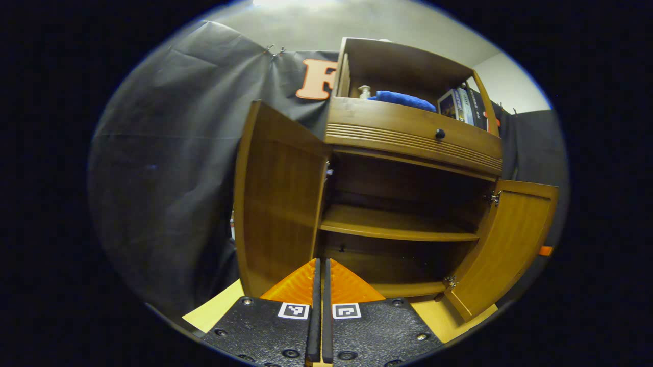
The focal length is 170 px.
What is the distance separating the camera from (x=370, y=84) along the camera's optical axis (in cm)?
51.6

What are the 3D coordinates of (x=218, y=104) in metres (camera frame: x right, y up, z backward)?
(-0.437, 0.371, -0.475)

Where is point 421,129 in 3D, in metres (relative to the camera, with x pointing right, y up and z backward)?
(0.172, 0.116, -0.244)

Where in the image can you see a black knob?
[440,134]

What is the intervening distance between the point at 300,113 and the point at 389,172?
41.9 centimetres

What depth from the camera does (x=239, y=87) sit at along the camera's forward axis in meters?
0.506

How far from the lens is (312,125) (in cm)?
59.8

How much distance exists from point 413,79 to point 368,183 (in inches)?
19.96

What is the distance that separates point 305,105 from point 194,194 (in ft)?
1.979

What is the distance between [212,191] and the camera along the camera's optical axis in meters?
0.541

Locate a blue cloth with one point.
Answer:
(403, 98)

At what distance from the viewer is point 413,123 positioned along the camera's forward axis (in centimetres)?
24.5

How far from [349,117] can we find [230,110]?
1.794ft

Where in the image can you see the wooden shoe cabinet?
(413,137)

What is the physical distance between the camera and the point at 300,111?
0.574 meters

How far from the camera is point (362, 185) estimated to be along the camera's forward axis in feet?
1.945

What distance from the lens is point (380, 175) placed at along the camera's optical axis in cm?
56.5
